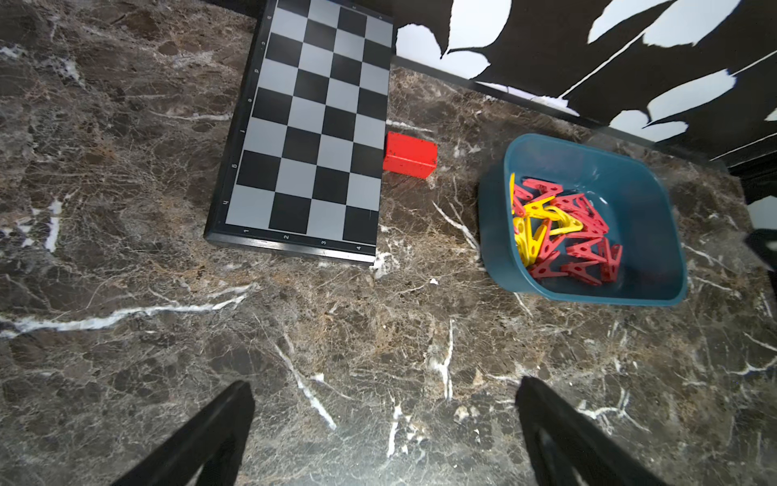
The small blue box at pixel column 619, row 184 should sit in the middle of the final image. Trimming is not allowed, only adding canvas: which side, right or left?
Right.
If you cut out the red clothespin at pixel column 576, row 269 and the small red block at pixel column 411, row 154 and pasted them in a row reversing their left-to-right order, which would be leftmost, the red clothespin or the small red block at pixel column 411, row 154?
The red clothespin.
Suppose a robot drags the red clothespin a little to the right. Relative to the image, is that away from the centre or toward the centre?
Away from the centre.
